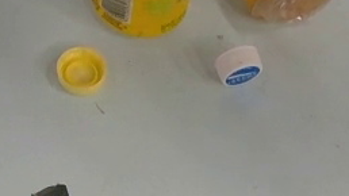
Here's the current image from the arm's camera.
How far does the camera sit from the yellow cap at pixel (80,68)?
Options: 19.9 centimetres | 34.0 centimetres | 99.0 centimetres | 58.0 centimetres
34.0 centimetres
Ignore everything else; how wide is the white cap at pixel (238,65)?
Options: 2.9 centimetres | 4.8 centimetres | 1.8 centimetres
2.9 centimetres
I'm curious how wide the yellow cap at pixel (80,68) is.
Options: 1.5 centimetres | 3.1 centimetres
3.1 centimetres
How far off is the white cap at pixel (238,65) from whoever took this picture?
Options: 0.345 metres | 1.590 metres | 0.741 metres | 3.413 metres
0.345 metres
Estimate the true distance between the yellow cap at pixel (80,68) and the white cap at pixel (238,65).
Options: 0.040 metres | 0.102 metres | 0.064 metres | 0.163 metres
0.102 metres
